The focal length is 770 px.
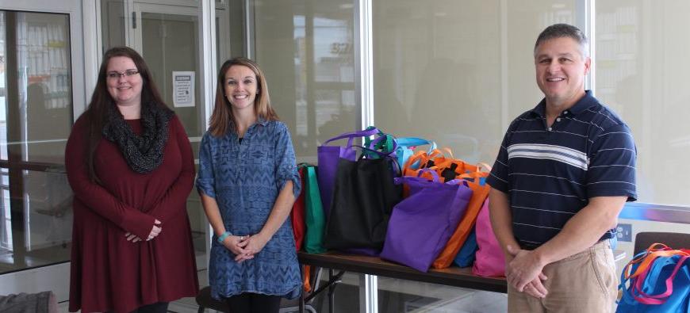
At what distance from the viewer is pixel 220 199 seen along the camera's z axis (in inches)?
128

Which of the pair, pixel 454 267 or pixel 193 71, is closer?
pixel 454 267

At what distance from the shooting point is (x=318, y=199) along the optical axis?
11.5ft

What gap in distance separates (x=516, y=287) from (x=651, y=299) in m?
0.39

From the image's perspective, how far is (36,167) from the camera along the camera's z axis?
17.3 feet

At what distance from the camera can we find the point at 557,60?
2314mm

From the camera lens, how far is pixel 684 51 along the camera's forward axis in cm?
302

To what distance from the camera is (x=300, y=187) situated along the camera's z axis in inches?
128

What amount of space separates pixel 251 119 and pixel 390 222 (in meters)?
0.74

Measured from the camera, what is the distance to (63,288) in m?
5.38

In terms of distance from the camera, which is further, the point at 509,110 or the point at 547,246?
the point at 509,110

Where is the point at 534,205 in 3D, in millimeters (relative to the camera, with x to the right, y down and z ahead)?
(583, 151, 2352)

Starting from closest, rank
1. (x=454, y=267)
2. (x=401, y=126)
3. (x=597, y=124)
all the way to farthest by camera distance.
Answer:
1. (x=597, y=124)
2. (x=454, y=267)
3. (x=401, y=126)

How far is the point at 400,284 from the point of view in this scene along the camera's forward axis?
13.3 ft

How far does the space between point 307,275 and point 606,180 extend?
2.02 metres

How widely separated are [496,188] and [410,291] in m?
1.66

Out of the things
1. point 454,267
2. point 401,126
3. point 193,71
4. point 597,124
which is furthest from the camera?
point 193,71

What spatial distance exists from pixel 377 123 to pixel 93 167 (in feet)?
4.71

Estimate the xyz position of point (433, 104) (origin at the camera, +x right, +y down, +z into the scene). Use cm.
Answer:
(43, -25, 375)

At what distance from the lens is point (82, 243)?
3363mm

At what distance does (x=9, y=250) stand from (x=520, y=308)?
3945 mm

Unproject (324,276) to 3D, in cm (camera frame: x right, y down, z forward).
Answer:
(-12, 69, 438)

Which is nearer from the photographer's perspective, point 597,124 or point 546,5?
point 597,124
